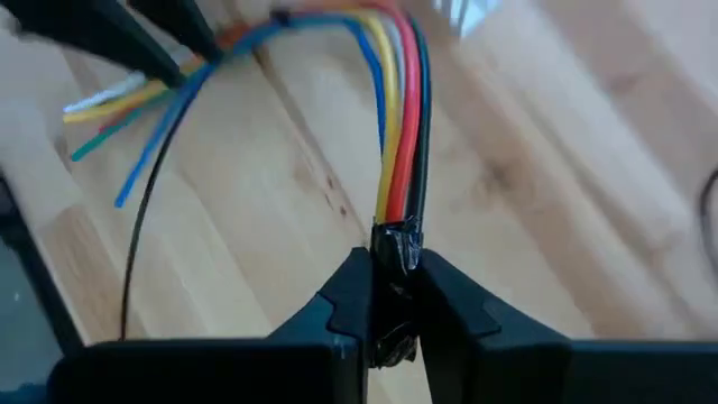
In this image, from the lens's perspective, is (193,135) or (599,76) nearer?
(599,76)

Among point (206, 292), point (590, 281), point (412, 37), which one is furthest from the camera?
point (206, 292)

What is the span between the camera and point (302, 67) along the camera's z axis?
0.261 meters

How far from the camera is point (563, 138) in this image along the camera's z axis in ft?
0.749

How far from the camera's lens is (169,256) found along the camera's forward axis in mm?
272

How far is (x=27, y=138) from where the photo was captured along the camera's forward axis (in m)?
0.298

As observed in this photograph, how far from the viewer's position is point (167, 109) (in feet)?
0.911

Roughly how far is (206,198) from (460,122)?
188 mm

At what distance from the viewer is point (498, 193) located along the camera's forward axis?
0.234 meters

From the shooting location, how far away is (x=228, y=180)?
26.6 centimetres

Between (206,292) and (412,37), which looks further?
(206,292)

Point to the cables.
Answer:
[395,124]

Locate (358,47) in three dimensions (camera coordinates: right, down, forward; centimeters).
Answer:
(-0.1, -10.9, 25.5)

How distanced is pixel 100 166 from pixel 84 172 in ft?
0.049

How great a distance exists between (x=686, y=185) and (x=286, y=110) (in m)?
0.258

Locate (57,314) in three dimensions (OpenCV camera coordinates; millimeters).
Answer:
(-239, 88, 285)

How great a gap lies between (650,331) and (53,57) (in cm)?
47.6

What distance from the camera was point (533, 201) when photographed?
23.0 cm
